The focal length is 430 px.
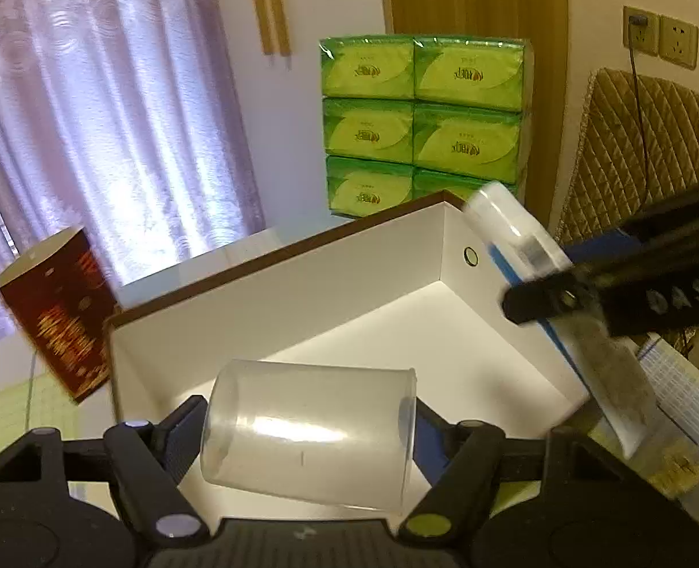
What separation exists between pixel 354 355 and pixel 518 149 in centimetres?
29.4

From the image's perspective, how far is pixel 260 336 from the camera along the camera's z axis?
1.295 ft

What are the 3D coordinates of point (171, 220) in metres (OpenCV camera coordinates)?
(-0.591, -0.218, 1.337)

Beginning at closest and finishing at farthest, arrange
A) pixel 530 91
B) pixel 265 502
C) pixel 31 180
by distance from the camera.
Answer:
pixel 265 502, pixel 530 91, pixel 31 180

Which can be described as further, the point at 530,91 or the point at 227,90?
the point at 227,90

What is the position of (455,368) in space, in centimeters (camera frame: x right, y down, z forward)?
(10.1, 7.9, 39.2)

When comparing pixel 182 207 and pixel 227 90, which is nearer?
pixel 227 90

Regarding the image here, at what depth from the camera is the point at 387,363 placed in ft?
1.321

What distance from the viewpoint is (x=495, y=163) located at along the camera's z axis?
0.467 metres

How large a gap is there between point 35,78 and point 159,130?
1.436 ft

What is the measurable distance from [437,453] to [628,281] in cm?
7.4

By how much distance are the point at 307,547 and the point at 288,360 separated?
361 millimetres

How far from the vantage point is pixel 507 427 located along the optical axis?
0.335 metres

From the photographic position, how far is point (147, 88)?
1070 millimetres

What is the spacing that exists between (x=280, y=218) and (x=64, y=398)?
102.5cm

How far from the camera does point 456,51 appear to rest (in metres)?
0.428

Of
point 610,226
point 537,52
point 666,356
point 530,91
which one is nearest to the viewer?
point 666,356

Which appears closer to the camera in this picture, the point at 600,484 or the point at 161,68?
the point at 600,484

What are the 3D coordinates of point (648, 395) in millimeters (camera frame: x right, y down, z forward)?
(141, 49, 159)

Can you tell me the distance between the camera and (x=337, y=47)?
1.613ft

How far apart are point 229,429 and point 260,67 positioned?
104.2 cm

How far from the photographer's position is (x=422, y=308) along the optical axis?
0.454m

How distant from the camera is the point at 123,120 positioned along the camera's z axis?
1.087 m
